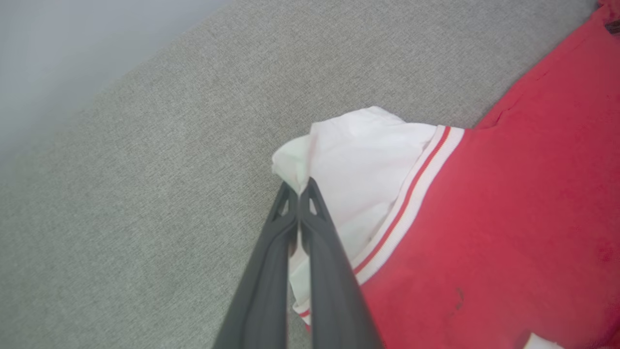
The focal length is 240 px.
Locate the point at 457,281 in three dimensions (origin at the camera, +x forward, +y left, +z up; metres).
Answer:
(0.159, -0.101, -0.079)

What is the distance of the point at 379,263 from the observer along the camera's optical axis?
0.533 ft

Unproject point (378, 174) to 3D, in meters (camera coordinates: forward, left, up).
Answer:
(0.176, -0.051, -0.006)

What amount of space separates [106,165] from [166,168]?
0.182 ft

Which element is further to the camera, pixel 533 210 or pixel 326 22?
pixel 326 22

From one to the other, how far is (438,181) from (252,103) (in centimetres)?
15.8

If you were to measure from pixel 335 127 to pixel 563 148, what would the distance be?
182 mm

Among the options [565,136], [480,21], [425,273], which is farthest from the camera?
[480,21]

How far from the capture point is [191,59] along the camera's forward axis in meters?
0.218

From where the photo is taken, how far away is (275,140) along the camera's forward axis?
188mm

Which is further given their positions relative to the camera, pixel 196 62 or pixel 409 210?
pixel 196 62

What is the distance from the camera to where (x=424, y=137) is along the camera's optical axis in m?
0.181

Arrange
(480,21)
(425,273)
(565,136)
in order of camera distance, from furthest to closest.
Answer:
1. (480,21)
2. (565,136)
3. (425,273)

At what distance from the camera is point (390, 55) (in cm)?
20.5

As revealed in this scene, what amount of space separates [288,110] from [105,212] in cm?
16.5

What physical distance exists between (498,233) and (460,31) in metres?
0.175

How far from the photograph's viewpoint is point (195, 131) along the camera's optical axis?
194mm

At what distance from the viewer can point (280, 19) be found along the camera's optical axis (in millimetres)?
225

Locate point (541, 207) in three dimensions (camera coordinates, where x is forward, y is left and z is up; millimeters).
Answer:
(169, -172, -31)

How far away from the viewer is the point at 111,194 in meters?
0.184

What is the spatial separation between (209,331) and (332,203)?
0.120 metres

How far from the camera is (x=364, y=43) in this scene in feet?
0.687

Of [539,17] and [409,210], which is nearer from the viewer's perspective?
[409,210]
